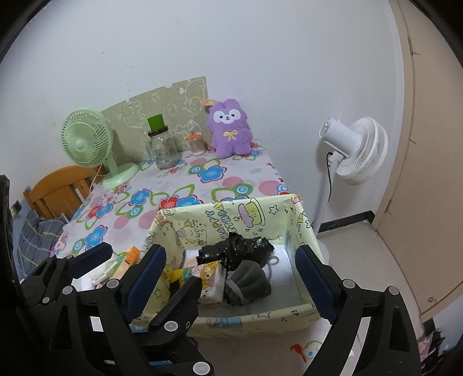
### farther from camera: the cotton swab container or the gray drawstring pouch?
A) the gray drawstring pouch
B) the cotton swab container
B

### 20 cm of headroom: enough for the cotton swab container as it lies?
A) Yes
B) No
A

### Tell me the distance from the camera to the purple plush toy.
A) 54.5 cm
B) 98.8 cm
A

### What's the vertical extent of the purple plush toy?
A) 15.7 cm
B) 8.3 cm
A

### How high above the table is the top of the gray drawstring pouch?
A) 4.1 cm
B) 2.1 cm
A

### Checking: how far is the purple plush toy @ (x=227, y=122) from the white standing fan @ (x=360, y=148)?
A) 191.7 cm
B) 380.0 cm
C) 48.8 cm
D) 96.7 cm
C

